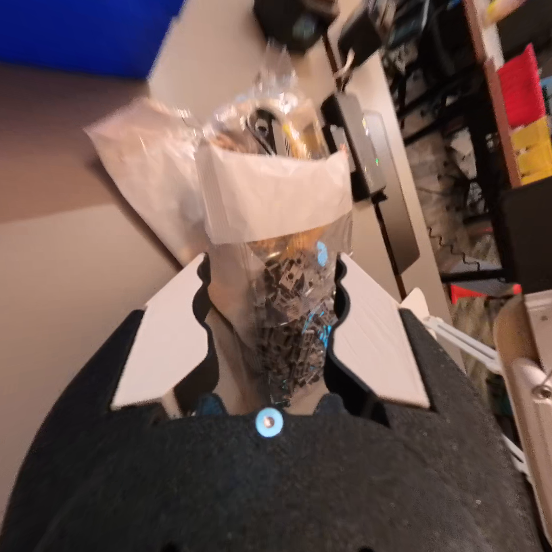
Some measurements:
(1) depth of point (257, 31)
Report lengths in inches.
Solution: 9.3 in
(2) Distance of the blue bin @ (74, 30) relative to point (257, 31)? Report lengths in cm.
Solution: 19.5 cm
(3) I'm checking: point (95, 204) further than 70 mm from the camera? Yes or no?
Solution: Yes
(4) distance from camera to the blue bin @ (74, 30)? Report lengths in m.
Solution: 0.114 m
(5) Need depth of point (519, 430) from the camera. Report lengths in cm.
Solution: 21.0 cm
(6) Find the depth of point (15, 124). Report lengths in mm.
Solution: 120 mm
